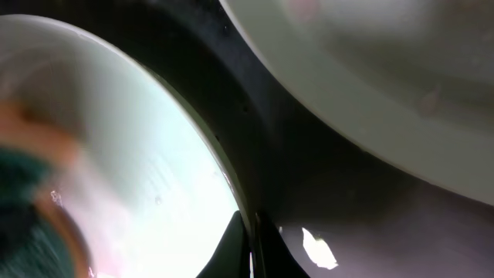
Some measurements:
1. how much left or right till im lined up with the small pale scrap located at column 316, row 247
Right: 28 millimetres.
